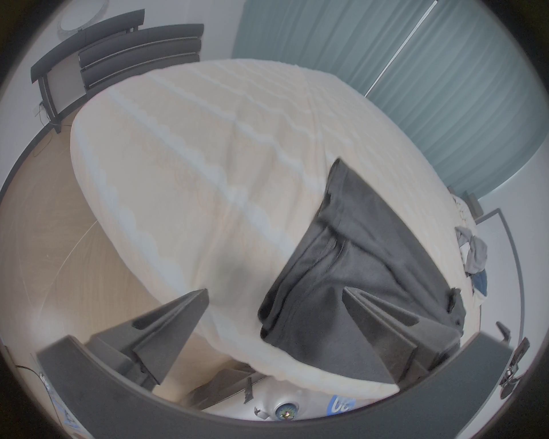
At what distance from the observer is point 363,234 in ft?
0.441

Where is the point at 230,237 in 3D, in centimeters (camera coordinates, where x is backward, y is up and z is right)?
(-10.3, -1.3, -3.0)

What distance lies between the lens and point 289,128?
0.186 metres

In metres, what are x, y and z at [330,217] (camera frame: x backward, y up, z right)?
(-0.131, 0.003, 0.052)

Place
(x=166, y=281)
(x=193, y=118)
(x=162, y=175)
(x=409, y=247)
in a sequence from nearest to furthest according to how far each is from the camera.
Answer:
(x=166, y=281), (x=162, y=175), (x=193, y=118), (x=409, y=247)

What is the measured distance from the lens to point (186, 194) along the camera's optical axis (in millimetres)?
104

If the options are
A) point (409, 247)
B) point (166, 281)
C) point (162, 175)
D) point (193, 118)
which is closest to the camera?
point (166, 281)

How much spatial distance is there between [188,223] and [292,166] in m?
0.114

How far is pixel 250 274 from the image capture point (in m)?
0.098

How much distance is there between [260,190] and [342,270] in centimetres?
9.8

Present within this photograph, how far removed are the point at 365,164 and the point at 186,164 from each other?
10.40 inches

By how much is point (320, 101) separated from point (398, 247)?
35.5cm

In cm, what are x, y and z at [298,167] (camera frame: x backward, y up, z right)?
(-15.5, 5.7, 2.8)

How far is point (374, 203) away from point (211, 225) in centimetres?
17.6

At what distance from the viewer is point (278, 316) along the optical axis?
0.092 metres

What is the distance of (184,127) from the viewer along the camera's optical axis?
129mm

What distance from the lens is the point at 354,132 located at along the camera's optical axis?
27.1 cm

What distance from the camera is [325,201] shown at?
14.2cm

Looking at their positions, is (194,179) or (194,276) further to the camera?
(194,179)

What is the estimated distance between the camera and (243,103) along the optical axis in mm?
182

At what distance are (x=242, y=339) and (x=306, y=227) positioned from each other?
0.102 m

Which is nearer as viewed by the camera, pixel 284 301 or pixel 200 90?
pixel 284 301

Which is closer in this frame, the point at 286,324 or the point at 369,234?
the point at 286,324
